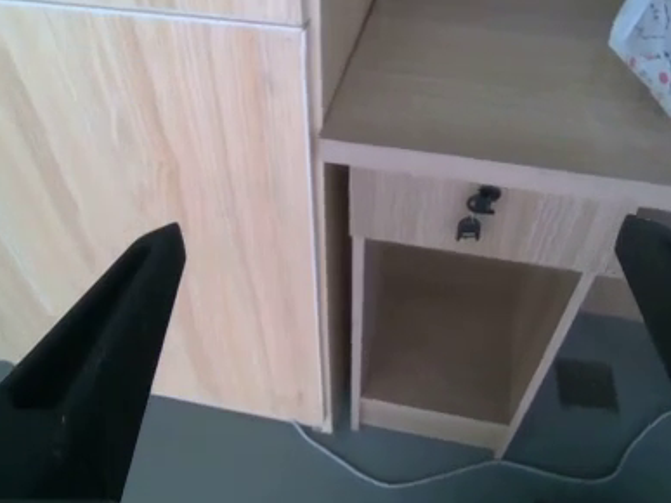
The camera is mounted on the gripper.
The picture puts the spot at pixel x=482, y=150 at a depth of 21.5 inches.
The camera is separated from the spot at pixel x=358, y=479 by 39.6 inches.
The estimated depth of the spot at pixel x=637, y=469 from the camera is 39.4 inches.
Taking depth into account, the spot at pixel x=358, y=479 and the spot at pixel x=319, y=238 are 21.5 inches apart.
